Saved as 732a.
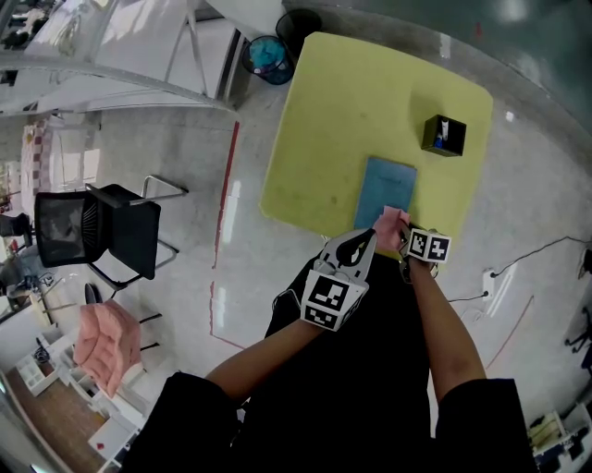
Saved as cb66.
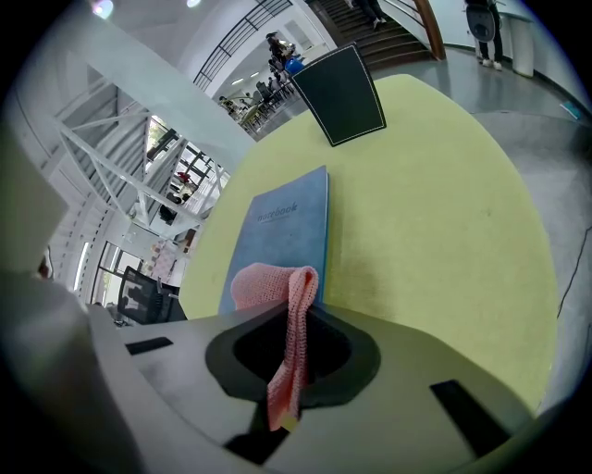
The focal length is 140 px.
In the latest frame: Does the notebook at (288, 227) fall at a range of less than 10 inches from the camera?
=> Yes.
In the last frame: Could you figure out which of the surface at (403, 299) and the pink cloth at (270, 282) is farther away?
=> pink cloth at (270, 282)
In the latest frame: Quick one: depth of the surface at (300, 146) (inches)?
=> 9.9
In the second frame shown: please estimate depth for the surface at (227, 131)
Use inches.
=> 30.0
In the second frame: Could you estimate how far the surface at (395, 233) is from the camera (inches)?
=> 3.8
